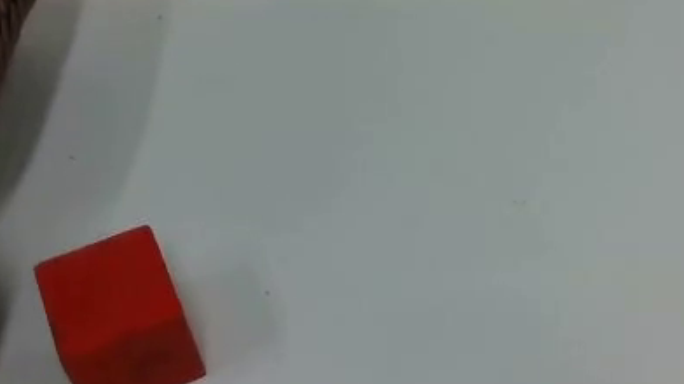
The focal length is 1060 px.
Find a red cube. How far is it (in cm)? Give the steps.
Location: (124, 341)
Endpoints: (57, 345), (177, 300)
Size in the image = sqrt((177 - 57)**2 + (345 - 300)**2) = 128 px
Real size ~ 4.6 cm
Depth = focal length * real size / size in the image = 1060 * 4.6 / 128 = 38.1 cm
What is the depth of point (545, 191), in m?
0.492
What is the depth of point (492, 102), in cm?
53.2
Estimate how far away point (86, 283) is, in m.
0.414
